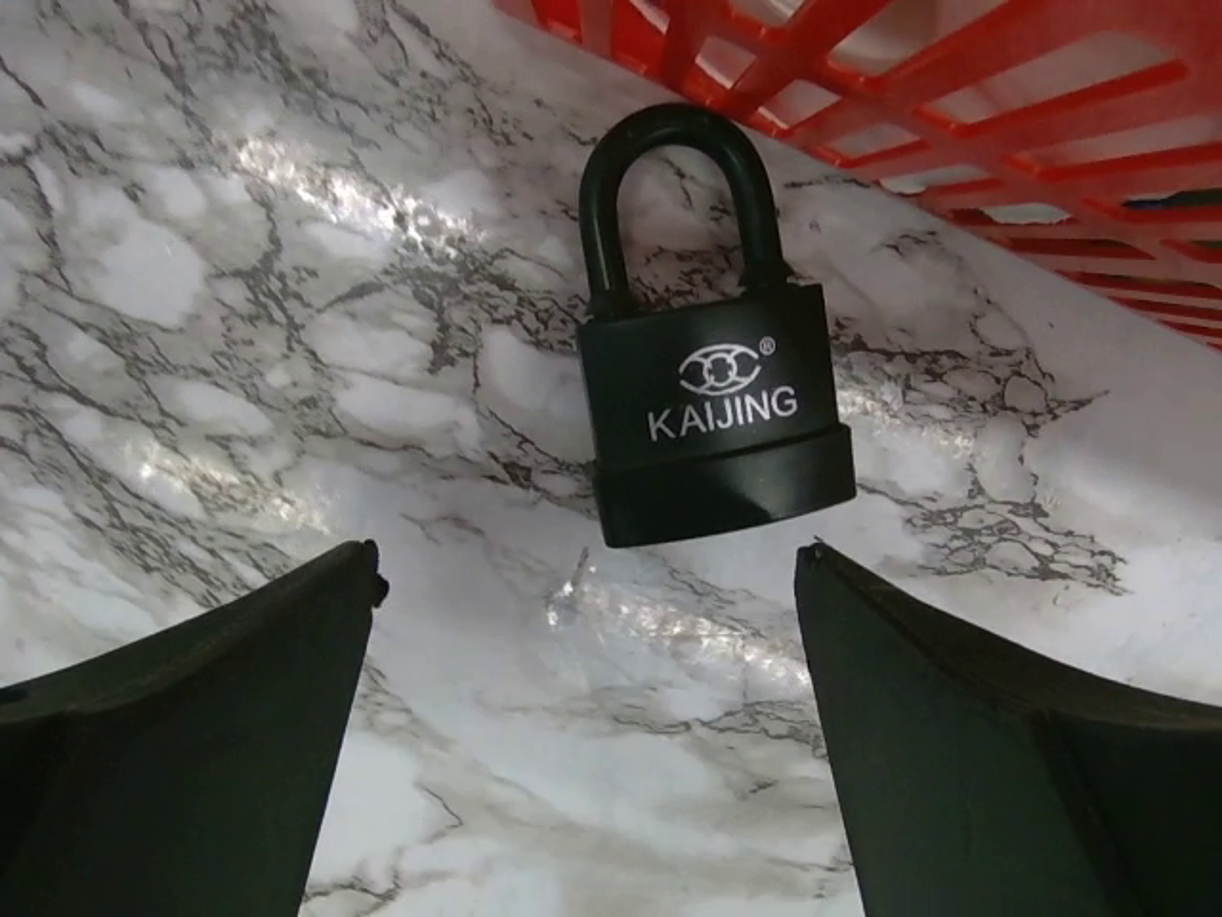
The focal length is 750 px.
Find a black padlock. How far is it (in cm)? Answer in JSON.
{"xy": [718, 430], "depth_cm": 15.3}
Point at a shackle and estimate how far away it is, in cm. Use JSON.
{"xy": [663, 125], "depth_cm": 15.5}
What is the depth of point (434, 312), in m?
0.168
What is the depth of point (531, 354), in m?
0.172
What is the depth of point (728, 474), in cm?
15.4
